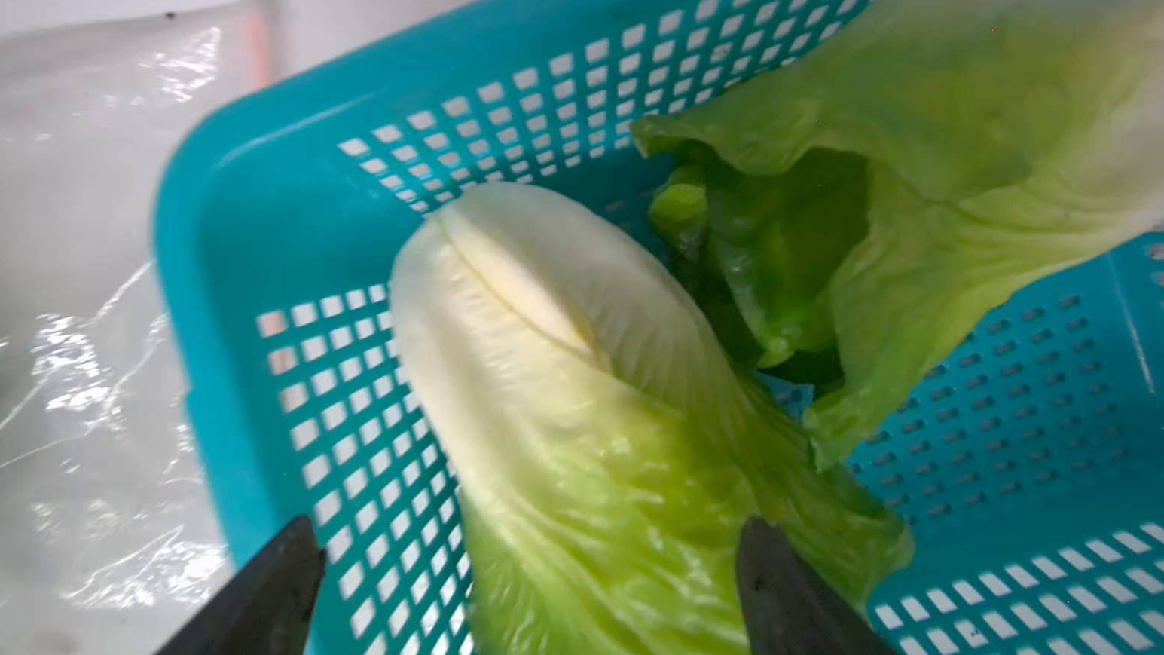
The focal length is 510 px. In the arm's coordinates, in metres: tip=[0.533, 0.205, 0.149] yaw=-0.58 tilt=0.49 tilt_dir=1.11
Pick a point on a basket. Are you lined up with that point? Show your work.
Basket: pixel (1056, 460)
Spot straight below the gripper: (536, 453)
Gap right in the picture ≈ 0.214 m
Gap up in the picture ≈ -0.025 m
Picture right, in the arm's axes = (cos(yaw), sin(yaw)) = (cos(-0.58), sin(-0.58)) = (0.836, -0.548)
Picture up, in the arm's axes = (-sin(yaw), cos(yaw)) = (0.548, 0.836)
Move = gap right · picture right + gap up · picture up = 0.214 · (0.836, -0.548) + (-0.025) · (0.548, 0.836) = (0.165, -0.138) m
New position = tip + move = (0.533, 0.205) + (0.165, -0.138) = (0.698, 0.067) m
Length of the move = √(0.165² + (-0.138)²) = 0.215 m
Lined up (within 0.02 m)? 0.215 ≥ 0.02, so no
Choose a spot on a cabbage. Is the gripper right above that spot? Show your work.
Cabbage: pixel (615, 448)
Spot straight below the gripper: (536, 453)
Gap right in the picture ≈ 0.022 m
Gap up in the picture ≈ 0.003 m
Picture right, in the arm's axes = (cos(yaw), sin(yaw)) = (cos(-0.58), sin(-0.58)) = (0.836, -0.548)
Picture up, in the arm's axes = (-sin(yaw), cos(yaw)) = (0.548, 0.836)
Move = gap right · picture right + gap up · picture up = 0.022 · (0.836, -0.548) + 0.003 · (0.548, 0.836) = (0.020, -0.010) m
New position = tip + move = (0.533, 0.205) + (0.020, -0.010) = (0.553, 0.195) m
Length of the move = √(0.020² + (-0.010)²) = 0.022 m
Lined up (within 0.02 m)? 0.022 ≥ 0.02, so no
